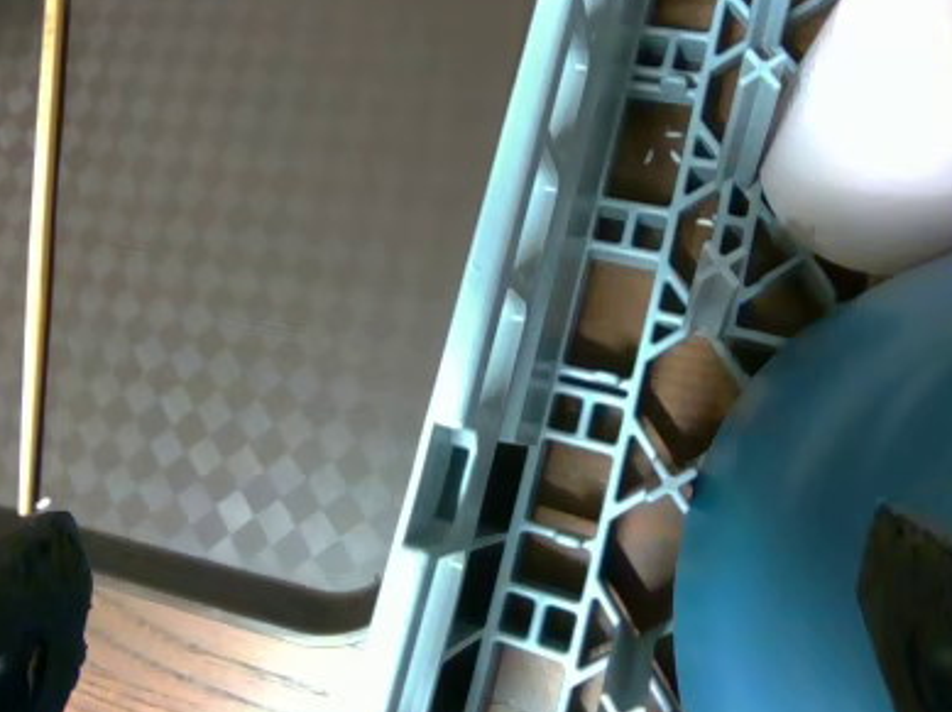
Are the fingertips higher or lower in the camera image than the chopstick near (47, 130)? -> lower
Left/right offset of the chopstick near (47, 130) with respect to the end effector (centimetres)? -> 18.8 centimeters left
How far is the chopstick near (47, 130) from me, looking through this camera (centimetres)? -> 36.2 centimeters
